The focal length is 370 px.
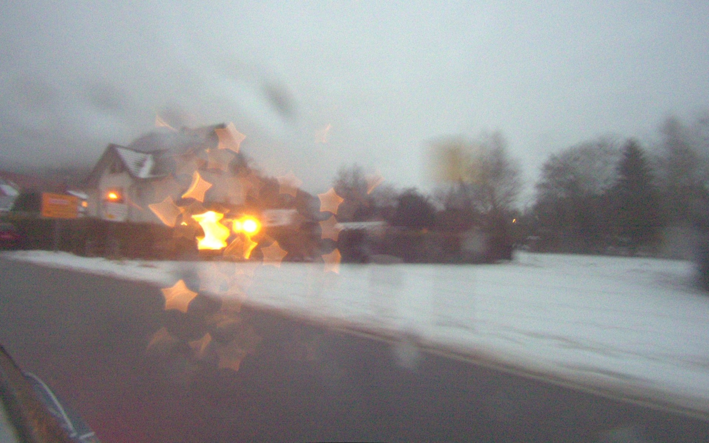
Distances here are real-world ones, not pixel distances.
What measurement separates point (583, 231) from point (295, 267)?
140 feet

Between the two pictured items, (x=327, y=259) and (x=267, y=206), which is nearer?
(x=327, y=259)

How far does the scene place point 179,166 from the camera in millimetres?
29797

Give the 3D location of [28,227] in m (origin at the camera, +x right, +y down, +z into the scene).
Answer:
(-19.05, 0.43, 21.88)

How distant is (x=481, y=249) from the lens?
27.3 m

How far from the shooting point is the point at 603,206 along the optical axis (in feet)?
134

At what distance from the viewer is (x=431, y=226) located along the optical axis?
34.1 metres

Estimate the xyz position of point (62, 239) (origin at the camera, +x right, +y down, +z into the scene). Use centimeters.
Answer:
(-1709, 113, 2198)

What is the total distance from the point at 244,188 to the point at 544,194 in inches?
1428

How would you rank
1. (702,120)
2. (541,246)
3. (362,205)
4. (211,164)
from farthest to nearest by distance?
(541,246), (362,205), (211,164), (702,120)

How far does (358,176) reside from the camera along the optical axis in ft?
172

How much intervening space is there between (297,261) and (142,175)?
15.1 meters

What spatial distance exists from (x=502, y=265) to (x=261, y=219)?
22.4 meters

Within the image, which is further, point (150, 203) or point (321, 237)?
point (150, 203)

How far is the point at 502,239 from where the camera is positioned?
2738 centimetres

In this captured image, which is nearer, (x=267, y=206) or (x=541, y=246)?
(x=267, y=206)

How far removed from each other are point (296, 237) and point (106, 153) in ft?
60.8

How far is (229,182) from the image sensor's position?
36.9m

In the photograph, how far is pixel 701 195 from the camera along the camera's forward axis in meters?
20.0

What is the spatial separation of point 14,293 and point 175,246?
50.2 ft

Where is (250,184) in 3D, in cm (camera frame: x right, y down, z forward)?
(-1011, -361, 3803)

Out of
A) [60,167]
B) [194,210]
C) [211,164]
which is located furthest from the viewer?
[211,164]

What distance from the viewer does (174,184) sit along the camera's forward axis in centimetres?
3110
